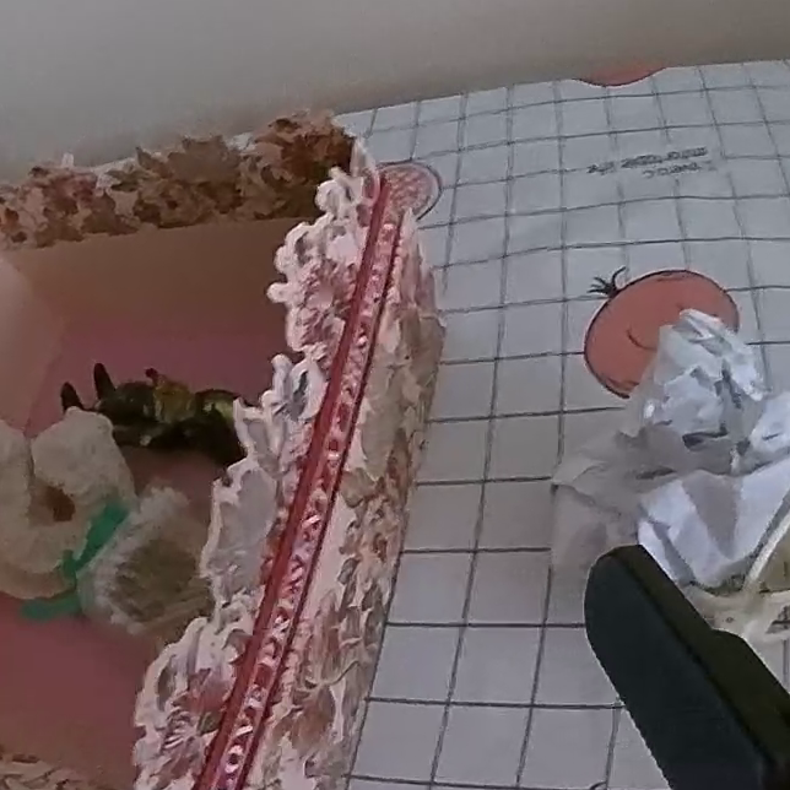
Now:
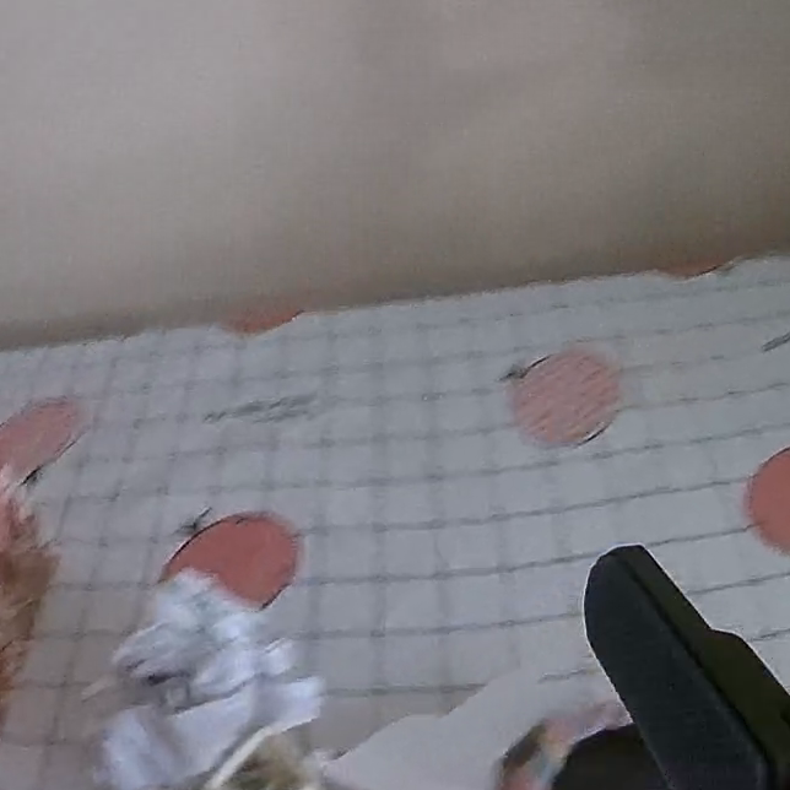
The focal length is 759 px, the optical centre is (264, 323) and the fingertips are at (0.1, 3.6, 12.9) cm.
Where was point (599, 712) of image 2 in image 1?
out of view
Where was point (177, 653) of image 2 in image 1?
[714, 407]
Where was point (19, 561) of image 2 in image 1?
[423, 327]
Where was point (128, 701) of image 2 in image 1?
[640, 474]
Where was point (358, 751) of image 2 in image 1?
out of view
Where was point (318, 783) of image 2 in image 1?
out of view
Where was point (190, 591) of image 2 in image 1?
[707, 332]
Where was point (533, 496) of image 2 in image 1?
out of view
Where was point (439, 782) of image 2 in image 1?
out of view
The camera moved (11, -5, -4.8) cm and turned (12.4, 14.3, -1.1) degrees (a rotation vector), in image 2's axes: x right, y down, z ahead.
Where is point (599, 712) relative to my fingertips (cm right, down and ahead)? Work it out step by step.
Same point in image 1: out of view, so can't triangulate
Estimated depth ≈ 22.6 cm
Right of the camera ≈ 12.0 cm
Down from the camera ≈ 13.9 cm
Offset = (right, down, depth) − fingertips = (12.0, 13.9, 22.6) − (0.1, 3.6, 12.9) = (11.9, 10.3, 9.7) cm
Would the fingertips close on that exact spot? no
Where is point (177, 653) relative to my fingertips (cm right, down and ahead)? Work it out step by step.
Same point in image 1: (714, 407)
Lens distortion: too large to triangulate
Estimated depth ≈ 25.3 cm
Right of the camera ≈ -3.2 cm
Down from the camera ≈ 11.8 cm
Offset = (right, down, depth) − fingertips = (-3.2, 11.8, 25.3) − (0.1, 3.6, 12.9) = (-3.3, 8.2, 12.4) cm
Would the fingertips close on that exact spot? no
